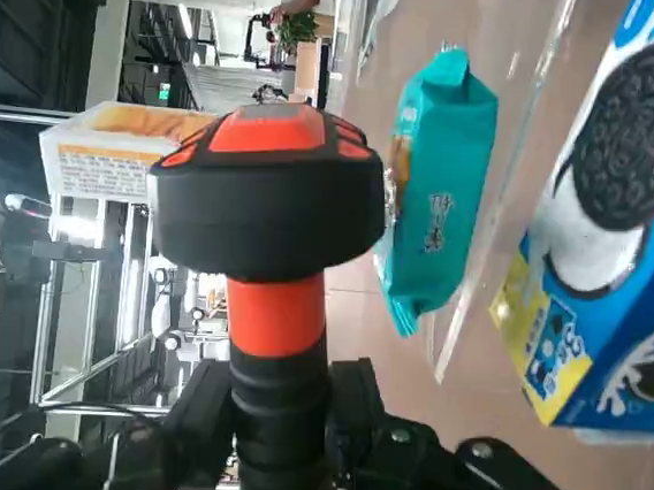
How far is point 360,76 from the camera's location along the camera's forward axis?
3.223 feet

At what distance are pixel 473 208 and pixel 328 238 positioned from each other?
11.8cm

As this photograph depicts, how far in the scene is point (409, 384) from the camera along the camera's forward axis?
1.744 ft

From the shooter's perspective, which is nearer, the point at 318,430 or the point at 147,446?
the point at 147,446

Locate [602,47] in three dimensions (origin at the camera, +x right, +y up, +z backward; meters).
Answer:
(0.159, 0.114, -0.258)

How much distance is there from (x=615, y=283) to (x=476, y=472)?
6.9 centimetres

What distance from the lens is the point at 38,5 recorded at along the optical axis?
4260 millimetres

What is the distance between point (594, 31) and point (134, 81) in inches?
272.00

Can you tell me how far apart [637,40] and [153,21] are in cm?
702.1

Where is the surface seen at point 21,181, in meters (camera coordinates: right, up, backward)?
(-3.118, 0.652, -4.410)

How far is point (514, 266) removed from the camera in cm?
18.0

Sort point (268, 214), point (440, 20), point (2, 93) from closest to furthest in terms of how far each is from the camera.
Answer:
point (268, 214) → point (440, 20) → point (2, 93)

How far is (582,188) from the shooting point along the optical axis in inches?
5.62

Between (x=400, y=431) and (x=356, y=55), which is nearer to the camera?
(x=400, y=431)

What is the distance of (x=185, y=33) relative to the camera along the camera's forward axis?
6.06 m

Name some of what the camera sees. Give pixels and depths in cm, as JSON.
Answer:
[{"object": "barcode scanner", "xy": [279, 201], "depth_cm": 8.6}, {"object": "teal packet", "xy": [440, 185], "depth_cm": 18.3}, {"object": "blue packet", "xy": [610, 236], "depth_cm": 12.8}]

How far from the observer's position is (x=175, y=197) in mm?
90

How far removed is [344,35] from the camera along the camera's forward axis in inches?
50.09
